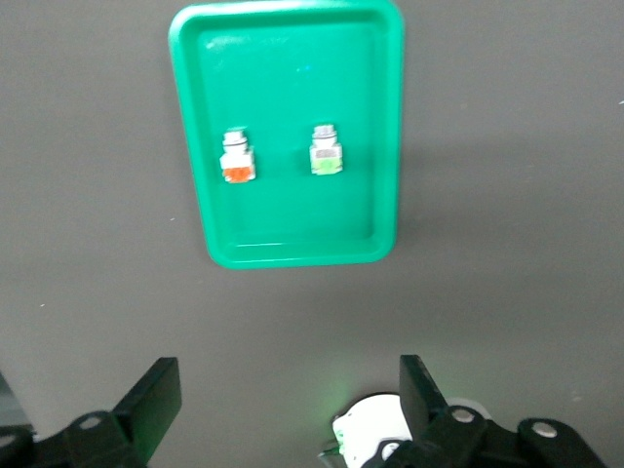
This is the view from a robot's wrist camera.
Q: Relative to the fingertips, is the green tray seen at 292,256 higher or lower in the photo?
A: higher
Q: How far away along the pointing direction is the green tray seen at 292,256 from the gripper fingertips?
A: 0.383 m
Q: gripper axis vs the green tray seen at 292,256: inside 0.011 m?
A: no
